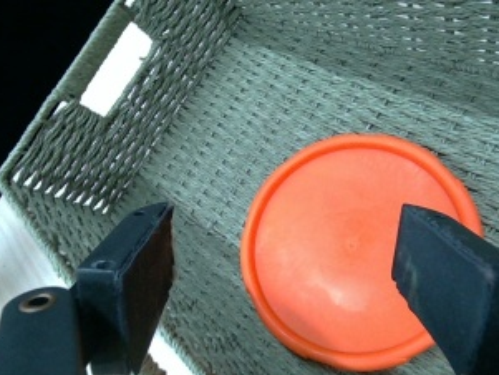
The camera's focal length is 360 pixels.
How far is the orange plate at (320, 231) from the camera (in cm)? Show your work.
Physical size ≈ 14.5 cm
Opposite edges: (305, 355), (402, 140)
Size in the image = sqrt((402 - 305)^2 + (355 - 140)^2) = 236 px
Distance from the camera = focal length * physical size / size in the image = 360 * 14.5 / 236 = 22.1 cm
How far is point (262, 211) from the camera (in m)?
0.26
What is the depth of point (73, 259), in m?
0.23
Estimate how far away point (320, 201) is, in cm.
24.8
